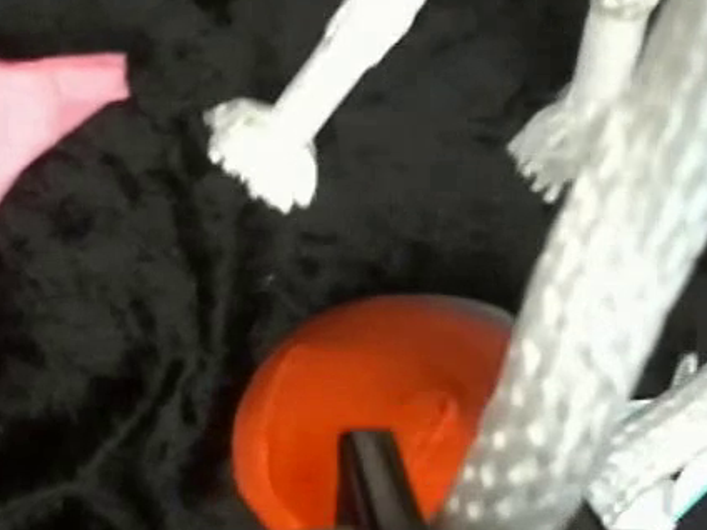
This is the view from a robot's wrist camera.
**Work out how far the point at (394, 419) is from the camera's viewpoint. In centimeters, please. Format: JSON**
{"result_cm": 25.7}

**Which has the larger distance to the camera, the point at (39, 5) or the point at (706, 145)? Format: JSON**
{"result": "point at (39, 5)"}

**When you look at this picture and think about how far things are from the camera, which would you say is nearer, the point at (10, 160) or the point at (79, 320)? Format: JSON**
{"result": "point at (10, 160)"}

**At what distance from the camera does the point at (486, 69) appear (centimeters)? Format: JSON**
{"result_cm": 26.8}

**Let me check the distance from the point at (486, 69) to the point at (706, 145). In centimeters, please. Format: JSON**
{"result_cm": 15.1}

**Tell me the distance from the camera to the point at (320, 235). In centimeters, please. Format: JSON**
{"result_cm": 29.9}

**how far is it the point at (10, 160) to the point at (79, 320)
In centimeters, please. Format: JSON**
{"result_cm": 5.9}

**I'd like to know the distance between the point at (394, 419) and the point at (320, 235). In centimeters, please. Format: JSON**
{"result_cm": 6.0}

